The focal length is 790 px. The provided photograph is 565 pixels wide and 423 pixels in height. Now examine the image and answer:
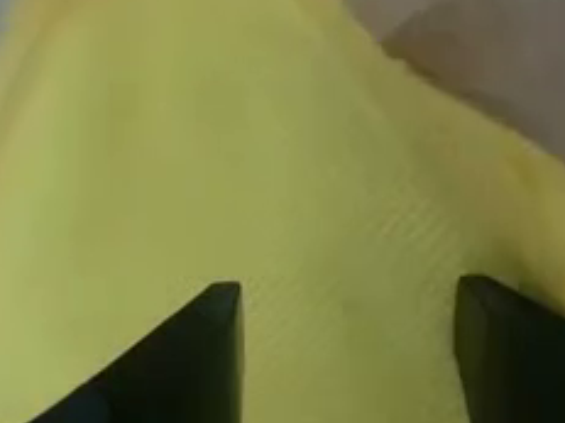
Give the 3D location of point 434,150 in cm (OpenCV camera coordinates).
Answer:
(2.2, -0.9, 11.4)

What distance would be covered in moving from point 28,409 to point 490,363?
0.334 ft

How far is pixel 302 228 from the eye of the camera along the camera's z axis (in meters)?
0.125

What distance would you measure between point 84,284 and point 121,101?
36 millimetres

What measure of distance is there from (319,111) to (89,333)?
0.208 ft

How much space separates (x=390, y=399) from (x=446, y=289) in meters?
0.020

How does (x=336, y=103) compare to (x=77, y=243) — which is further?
(x=77, y=243)

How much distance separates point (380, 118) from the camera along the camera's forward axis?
118 mm

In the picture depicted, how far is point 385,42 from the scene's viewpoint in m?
0.129

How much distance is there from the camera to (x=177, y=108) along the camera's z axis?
5.43 inches

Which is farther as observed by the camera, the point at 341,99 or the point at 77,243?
the point at 77,243

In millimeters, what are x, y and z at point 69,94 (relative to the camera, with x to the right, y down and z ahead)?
(-41, -22, 150)

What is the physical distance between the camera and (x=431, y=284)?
0.376ft

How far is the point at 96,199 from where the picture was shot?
14.8 cm

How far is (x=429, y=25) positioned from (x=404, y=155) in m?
0.024

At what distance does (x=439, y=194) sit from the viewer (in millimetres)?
113

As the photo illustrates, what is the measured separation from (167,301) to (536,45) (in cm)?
7.5

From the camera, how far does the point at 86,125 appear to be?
0.486 feet

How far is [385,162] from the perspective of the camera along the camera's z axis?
4.62 inches

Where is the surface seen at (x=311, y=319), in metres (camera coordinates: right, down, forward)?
(0.005, 0.017, 0.125)
